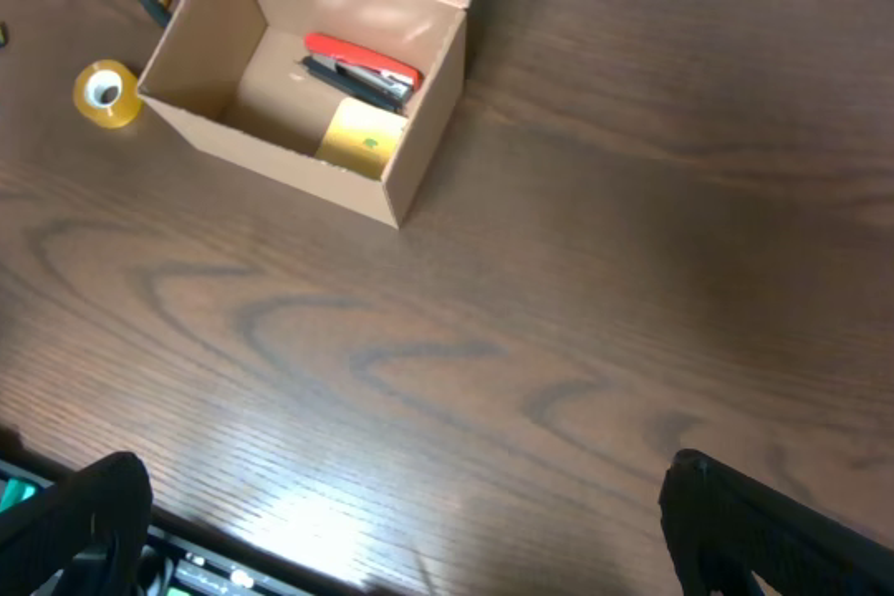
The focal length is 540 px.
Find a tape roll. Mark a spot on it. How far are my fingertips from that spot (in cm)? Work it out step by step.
Where the fingertips would meet: at (396, 493), depth: about 9.5 cm
Tape roll: at (110, 105), depth: about 45.5 cm
Ahead = object depth - fingertip depth = 45.5 - 9.5 = 36.0 cm
Right of the fingertips: about -24.5 cm
Down from the fingertips: about -19.7 cm
Total distance = sqrt(ahead^2 + right^2 + down^2) = sqrt(36.0^2 + (-24.5)^2 + (-19.7)^2) = 47.8 cm
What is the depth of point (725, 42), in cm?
43.6
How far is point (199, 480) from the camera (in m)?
0.42
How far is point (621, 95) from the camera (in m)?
0.44
